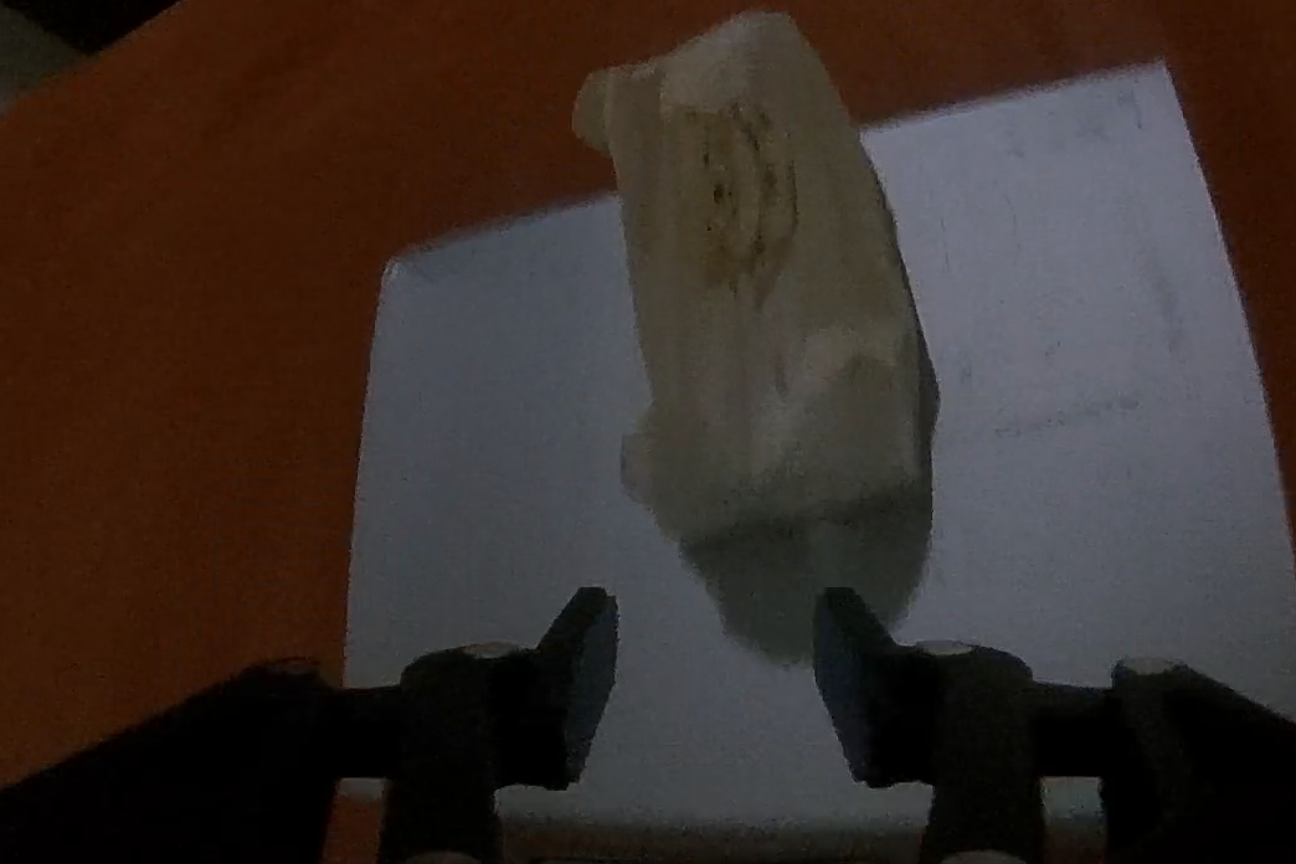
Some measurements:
(1) narrower than 0.04 meters, the thing near <781, 349>?
Solution: No.
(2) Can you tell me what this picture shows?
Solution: In dim light, a dark two-fingered gripper points toward a pale, elongated object with brownish marks, lying partly on a white board over an orange surface.
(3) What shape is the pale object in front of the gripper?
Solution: Long and roughly oblong.
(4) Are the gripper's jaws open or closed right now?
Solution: They're open.
